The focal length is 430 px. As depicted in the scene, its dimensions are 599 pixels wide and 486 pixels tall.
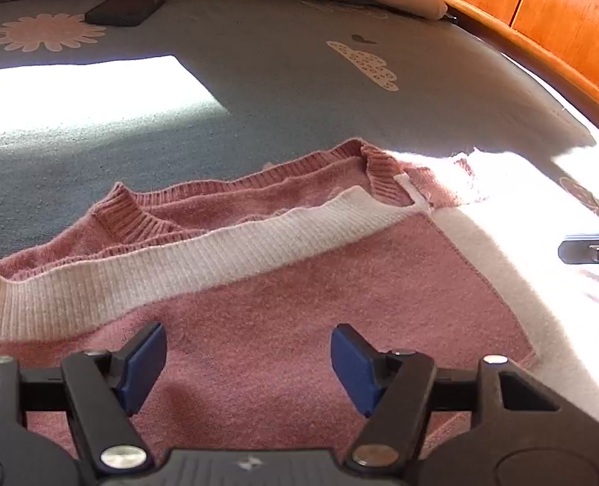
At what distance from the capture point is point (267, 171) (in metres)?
0.30

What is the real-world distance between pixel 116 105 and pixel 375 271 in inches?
9.64

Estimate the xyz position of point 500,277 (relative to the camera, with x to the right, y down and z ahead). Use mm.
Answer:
(137, 24, 268)

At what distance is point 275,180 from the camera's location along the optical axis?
29.6cm

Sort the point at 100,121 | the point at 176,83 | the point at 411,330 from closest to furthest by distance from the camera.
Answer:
the point at 411,330, the point at 100,121, the point at 176,83

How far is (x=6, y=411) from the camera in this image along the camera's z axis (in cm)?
6.4

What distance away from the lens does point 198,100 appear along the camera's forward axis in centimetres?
35.1

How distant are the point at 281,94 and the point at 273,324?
26.3 centimetres

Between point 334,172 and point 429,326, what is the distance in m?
0.14

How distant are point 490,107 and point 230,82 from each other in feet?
1.24

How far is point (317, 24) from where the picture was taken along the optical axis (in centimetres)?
59.4

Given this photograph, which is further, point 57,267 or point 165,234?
point 165,234

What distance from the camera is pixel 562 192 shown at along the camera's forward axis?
43.1 cm

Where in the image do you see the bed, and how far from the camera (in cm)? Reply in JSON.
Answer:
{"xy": [36, 166], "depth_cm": 24.9}

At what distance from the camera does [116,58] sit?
0.38m

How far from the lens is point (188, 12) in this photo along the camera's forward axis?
52.8 cm

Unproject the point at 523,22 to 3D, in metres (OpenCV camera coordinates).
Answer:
(0.522, -0.487, 0.778)

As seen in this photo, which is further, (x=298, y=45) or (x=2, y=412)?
(x=298, y=45)
